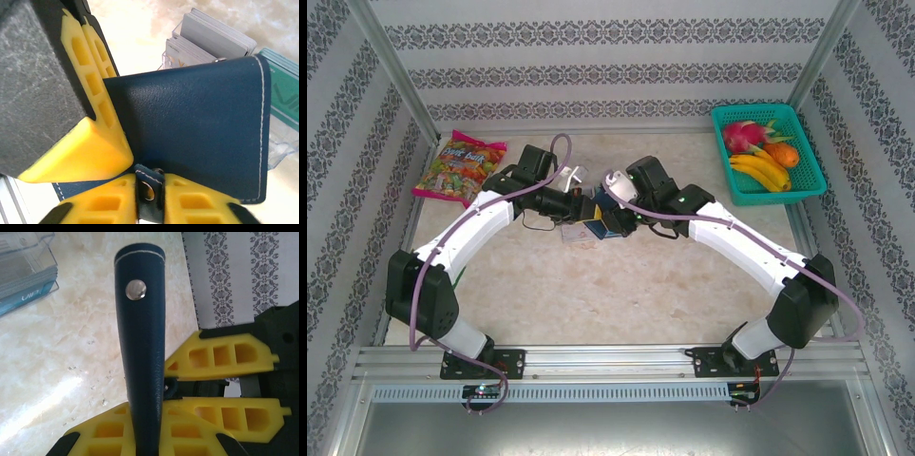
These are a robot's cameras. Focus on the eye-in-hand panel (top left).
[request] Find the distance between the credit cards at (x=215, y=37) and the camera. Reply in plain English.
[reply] In camera coordinates, the credit cards at (x=215, y=37) has a depth of 20.6 cm.
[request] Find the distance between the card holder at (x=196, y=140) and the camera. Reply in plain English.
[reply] In camera coordinates, the card holder at (x=196, y=140) has a depth of 7.9 cm.
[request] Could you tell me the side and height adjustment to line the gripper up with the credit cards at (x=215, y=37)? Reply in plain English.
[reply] Aiming the tool tip at the credit cards at (x=215, y=37) without moving forward requires 7.4 cm to the right and 6.1 cm up.
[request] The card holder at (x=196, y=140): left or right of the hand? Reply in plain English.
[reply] To bring the tool in line with the card holder at (x=196, y=140), nudge it right.
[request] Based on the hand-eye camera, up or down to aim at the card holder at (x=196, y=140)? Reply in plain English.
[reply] For pointing at the card holder at (x=196, y=140), the required shift in the wrist image is up.
